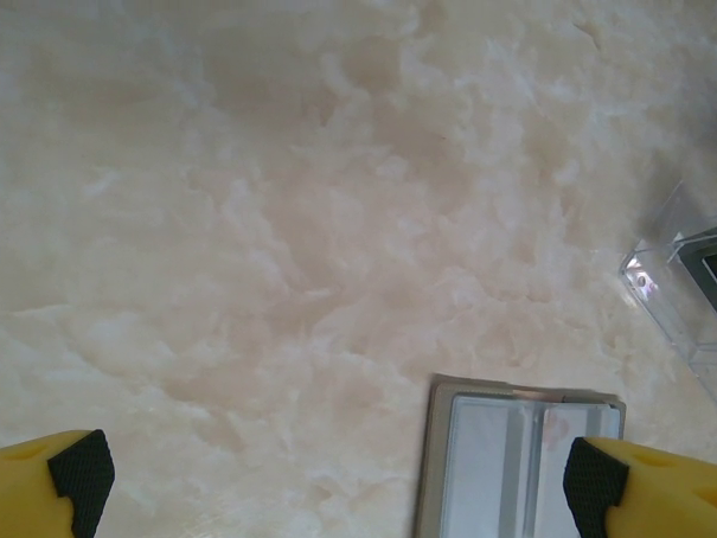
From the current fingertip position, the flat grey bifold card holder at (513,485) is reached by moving 10.8 cm right, 16.2 cm down and 13.3 cm forward.
